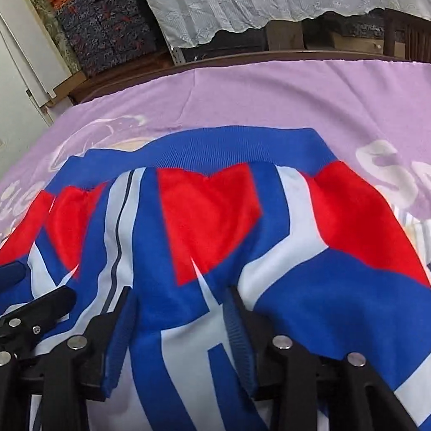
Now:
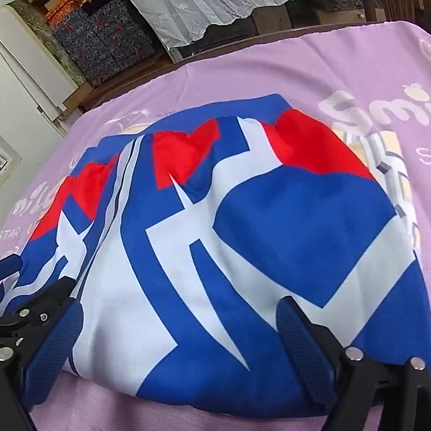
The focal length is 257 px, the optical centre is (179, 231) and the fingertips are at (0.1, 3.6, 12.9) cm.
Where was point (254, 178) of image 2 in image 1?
[297, 267]
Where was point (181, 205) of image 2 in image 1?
[205, 306]
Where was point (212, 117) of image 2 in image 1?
[241, 158]
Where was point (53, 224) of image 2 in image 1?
[22, 253]
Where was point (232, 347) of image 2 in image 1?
out of view
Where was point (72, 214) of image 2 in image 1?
[47, 254]
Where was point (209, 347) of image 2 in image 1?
out of view
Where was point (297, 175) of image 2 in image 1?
[347, 268]
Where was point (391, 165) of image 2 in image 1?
out of view
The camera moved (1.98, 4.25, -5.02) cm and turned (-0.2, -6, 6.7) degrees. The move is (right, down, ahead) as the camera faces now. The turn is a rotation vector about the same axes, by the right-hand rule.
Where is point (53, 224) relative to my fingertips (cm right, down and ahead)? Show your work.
In image 1: (22, 253)
Lens distortion: too large to triangulate
Depth ≈ 26.4 cm
Right of the camera ≈ -14.2 cm
Down from the camera ≈ -0.8 cm
From the fingertips = (right, down, depth) − fingertips = (-14.2, -0.8, 26.4) − (0.1, 3.6, 12.9) = (-14.3, -4.4, 13.5) cm
Would the fingertips close on that exact spot? no
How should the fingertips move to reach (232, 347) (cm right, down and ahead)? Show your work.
In image 1: out of view, so can't triangulate
Depth ≈ 11.2 cm
Right of the camera ≈ 2.5 cm
Down from the camera ≈ 5.5 cm
From the fingertips = (right, down, depth) − fingertips = (2.5, 5.5, 11.2) − (0.1, 3.6, 12.9) = (2.4, 1.9, -1.7) cm
Would the fingertips close on that exact spot? maybe
